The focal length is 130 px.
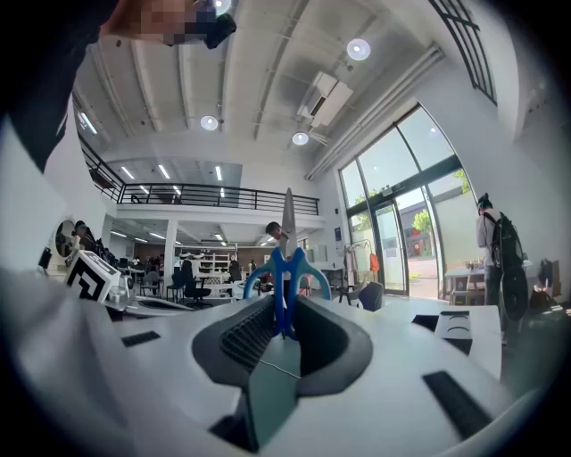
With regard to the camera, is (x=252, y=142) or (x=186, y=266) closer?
(x=186, y=266)

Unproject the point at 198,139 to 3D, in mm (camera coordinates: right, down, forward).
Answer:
(-3879, -3905, 4540)

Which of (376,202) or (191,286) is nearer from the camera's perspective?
(191,286)

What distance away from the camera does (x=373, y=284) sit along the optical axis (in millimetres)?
1303

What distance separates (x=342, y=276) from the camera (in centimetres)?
412.4

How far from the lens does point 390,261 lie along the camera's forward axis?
118.36 inches

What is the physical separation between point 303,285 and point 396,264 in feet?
8.11

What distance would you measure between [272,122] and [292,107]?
0.99m

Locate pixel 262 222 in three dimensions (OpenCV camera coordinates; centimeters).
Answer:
(-80.7, -22.1, 423.6)

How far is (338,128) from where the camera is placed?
4201 millimetres

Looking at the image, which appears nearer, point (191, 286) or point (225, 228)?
point (191, 286)

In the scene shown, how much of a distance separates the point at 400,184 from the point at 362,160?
172.4 centimetres

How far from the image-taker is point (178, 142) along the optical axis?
4269 mm

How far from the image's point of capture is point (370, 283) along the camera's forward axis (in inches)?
53.57

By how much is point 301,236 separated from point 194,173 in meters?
6.47

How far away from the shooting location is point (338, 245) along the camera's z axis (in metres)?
4.48

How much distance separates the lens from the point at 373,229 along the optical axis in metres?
3.49

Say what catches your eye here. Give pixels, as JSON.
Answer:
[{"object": "blue scissors", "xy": [287, 269]}]
